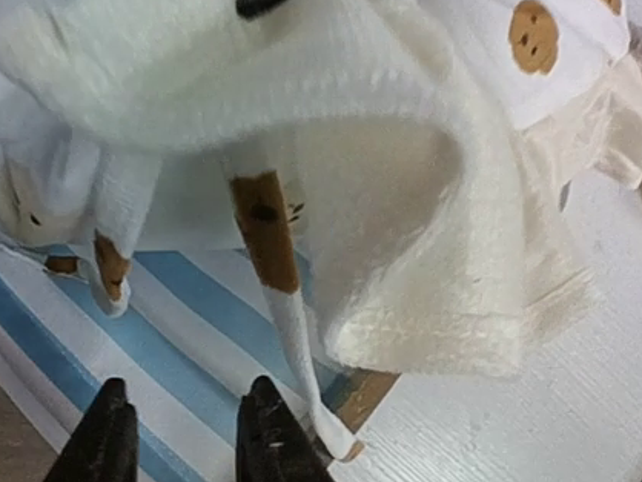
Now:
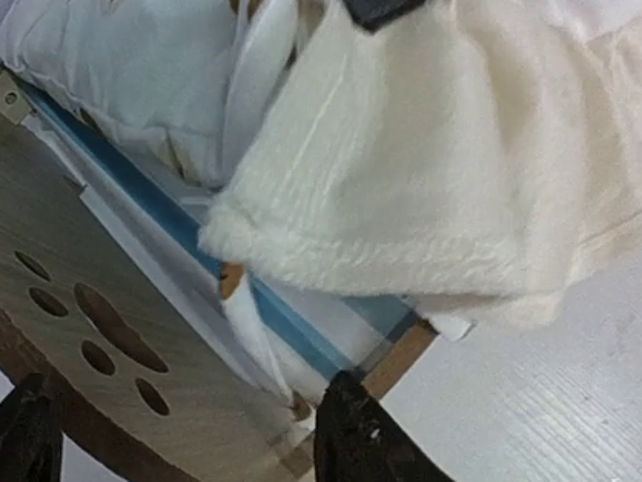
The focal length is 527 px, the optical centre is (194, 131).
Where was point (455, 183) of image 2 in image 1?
moved
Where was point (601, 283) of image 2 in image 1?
[457, 380]
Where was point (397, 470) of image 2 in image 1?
on the gripper
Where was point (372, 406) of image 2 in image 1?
on the gripper
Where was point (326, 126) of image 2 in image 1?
moved
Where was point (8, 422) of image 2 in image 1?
on the gripper
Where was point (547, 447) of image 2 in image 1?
out of view
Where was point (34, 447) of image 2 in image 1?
on the gripper
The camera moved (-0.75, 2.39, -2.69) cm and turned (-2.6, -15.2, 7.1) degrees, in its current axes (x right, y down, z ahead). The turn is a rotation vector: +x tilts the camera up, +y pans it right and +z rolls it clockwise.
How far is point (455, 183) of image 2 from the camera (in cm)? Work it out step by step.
Same point in image 1: it moved, so can't triangulate
Depth ≈ 10.2 cm
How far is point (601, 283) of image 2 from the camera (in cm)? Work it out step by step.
Same point in image 1: (457, 380)
Lens distortion: too large to triangulate
Depth ≈ 26.4 cm
